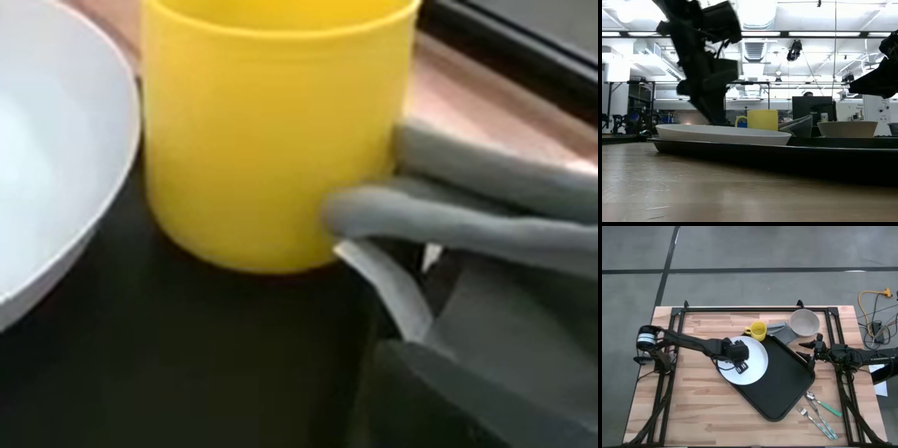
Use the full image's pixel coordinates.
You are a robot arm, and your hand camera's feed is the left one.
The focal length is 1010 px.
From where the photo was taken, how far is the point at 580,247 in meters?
0.289

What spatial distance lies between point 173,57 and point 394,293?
0.095 m

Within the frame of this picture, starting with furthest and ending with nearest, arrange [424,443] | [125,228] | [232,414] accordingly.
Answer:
[125,228] > [232,414] > [424,443]

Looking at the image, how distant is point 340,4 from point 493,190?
0.086 metres

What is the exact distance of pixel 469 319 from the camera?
0.311 meters

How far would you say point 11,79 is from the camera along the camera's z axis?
1.314 feet

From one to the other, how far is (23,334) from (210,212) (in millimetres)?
71

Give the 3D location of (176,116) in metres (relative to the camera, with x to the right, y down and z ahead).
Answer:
(-0.039, -0.033, 0.313)

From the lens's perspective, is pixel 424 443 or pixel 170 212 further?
pixel 170 212

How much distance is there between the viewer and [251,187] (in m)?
0.315

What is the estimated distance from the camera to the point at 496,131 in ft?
1.451

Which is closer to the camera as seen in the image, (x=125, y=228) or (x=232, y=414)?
(x=232, y=414)

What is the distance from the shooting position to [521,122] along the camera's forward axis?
451 millimetres

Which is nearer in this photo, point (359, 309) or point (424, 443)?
point (424, 443)

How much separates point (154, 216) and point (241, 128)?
6.0 centimetres

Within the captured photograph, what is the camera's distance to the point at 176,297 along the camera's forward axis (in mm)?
330

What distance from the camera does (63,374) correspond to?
295 millimetres

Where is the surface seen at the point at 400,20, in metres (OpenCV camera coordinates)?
(0.028, -0.059, 0.305)

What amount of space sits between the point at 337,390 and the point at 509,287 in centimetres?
6.2

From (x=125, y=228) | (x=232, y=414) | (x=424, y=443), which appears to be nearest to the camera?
(x=424, y=443)

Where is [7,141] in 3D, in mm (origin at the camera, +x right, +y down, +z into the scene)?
(-115, -33, 386)

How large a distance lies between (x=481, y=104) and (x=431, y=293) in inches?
6.54

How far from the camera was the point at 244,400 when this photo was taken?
294mm
